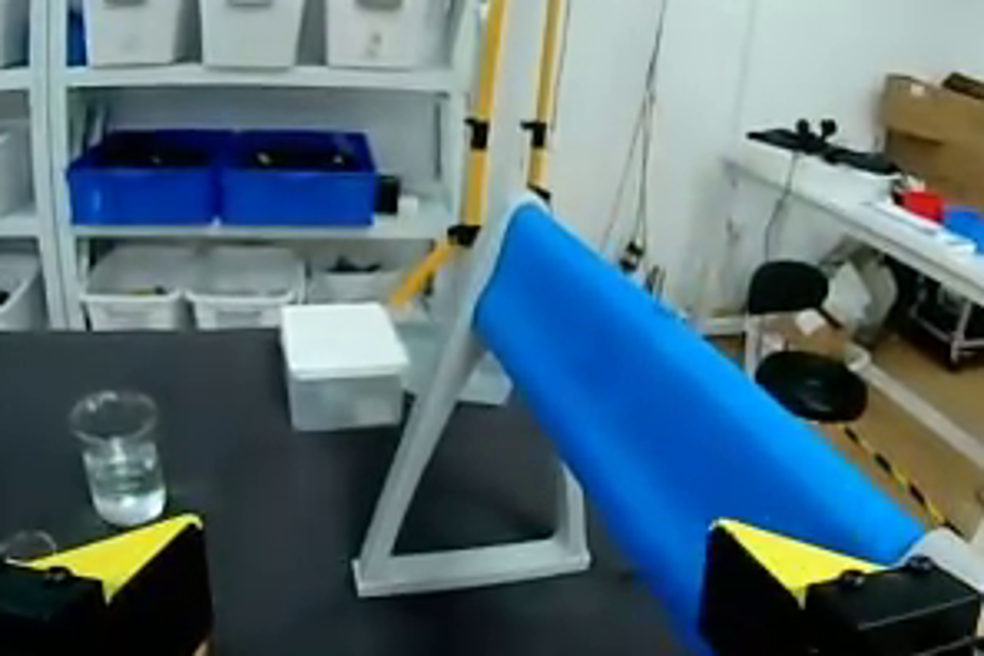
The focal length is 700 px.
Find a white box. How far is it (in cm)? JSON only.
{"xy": [349, 362], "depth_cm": 59.8}
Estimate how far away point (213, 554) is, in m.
0.446
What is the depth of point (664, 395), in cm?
21.2
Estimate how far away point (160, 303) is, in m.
1.853
